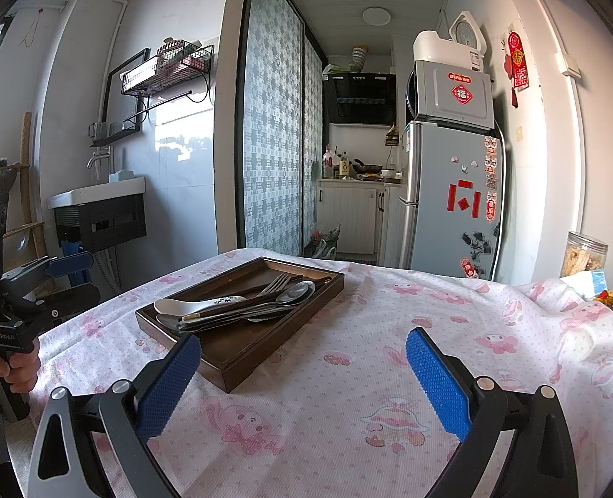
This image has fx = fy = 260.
Question: Of the surface at (280,136) and the surface at (150,214), which one is farther from the camera?
Answer: the surface at (280,136)

Question: Of the surface at (452,354) and the surface at (340,140), which one is farther from the camera?
Answer: the surface at (340,140)

Question: Of the surface at (153,329) and the surface at (324,98), which one is farther from the camera?
Answer: the surface at (324,98)

Question: Camera distance of the surface at (377,370)? Roughly is fine.
Answer: 9 in

Question: Next, the distance between the surface at (150,214) and the surface at (452,354). Roughly is fine.
Answer: 43 in

